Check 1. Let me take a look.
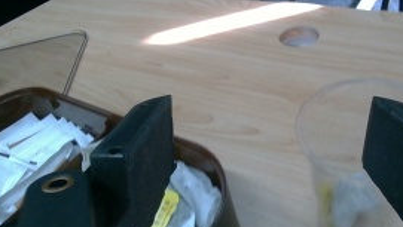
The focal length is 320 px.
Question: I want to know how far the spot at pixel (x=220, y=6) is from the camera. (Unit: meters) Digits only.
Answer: 0.50

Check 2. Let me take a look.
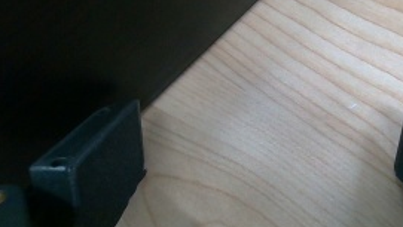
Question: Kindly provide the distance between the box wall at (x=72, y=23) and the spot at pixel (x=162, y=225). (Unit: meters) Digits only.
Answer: 0.06

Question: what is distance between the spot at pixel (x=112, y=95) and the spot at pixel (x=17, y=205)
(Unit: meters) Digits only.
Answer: 0.04

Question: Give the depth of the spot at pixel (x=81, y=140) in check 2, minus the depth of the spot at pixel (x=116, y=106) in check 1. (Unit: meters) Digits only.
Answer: -0.30

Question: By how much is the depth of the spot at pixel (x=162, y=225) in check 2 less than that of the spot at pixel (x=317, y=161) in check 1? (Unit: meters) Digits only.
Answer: 0.05

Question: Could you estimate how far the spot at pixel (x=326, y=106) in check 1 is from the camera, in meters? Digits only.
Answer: 0.17

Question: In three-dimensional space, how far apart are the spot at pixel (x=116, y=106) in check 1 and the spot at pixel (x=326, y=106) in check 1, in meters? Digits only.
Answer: 0.26

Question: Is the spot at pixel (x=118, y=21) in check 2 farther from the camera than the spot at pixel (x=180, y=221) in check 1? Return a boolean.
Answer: False

